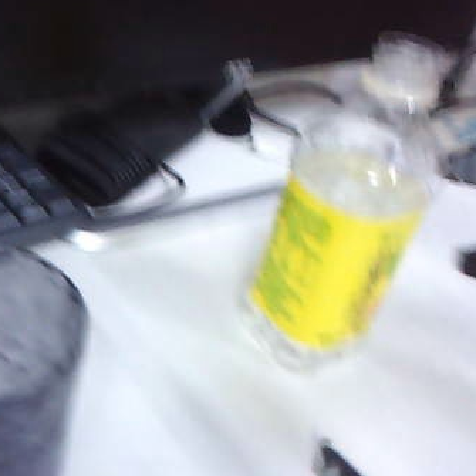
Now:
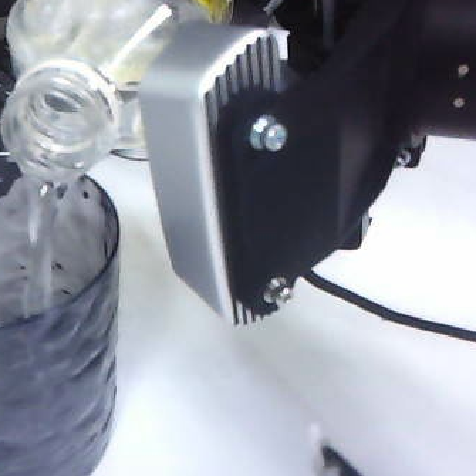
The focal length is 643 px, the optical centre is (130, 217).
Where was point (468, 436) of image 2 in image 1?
out of view
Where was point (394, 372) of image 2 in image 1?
[301, 448]
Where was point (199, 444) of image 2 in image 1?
out of view
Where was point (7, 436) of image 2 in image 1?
out of view
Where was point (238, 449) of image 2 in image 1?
out of view
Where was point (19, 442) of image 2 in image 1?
out of view
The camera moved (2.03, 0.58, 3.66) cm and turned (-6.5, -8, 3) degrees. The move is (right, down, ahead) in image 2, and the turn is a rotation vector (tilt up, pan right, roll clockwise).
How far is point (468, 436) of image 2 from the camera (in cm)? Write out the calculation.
Match in image 1: out of view, so can't triangulate
Depth ≈ 24.2 cm
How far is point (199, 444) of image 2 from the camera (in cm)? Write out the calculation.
Match in image 1: out of view, so can't triangulate
Depth ≈ 23.8 cm
